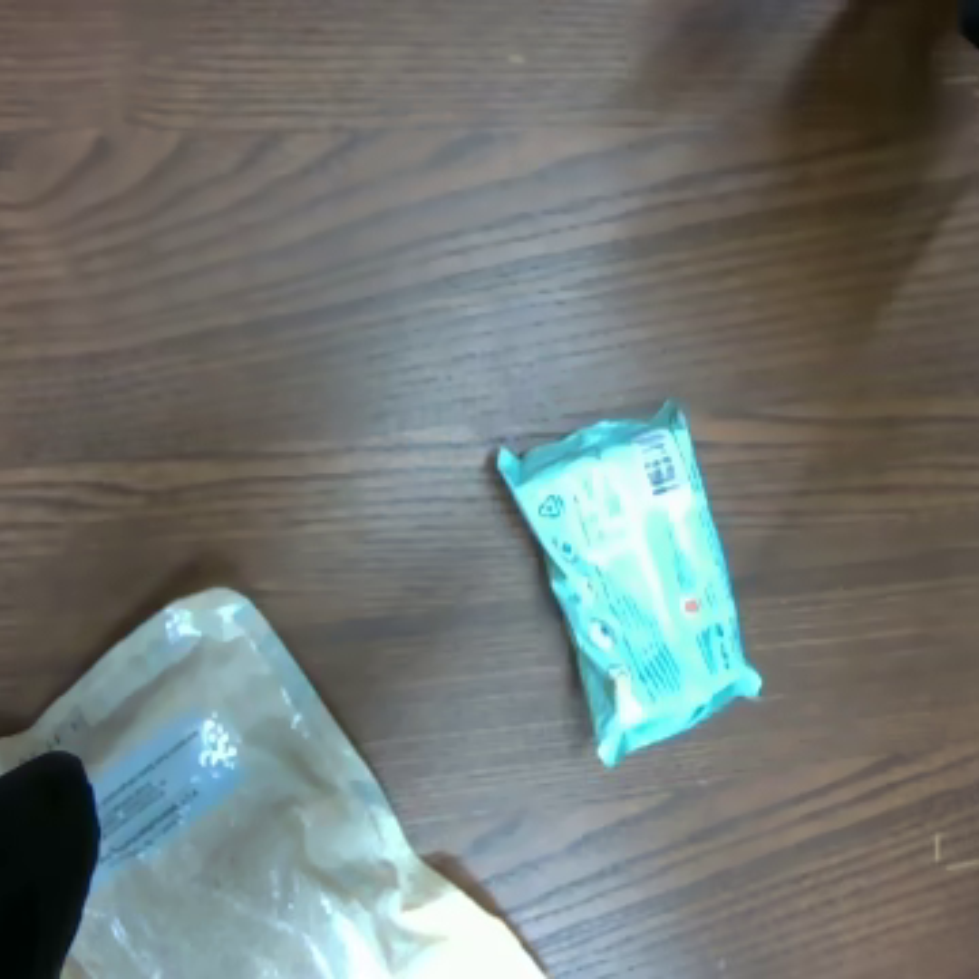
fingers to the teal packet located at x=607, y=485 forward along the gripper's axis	24 centimeters
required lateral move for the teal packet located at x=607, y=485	Right
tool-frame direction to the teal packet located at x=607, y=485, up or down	Down
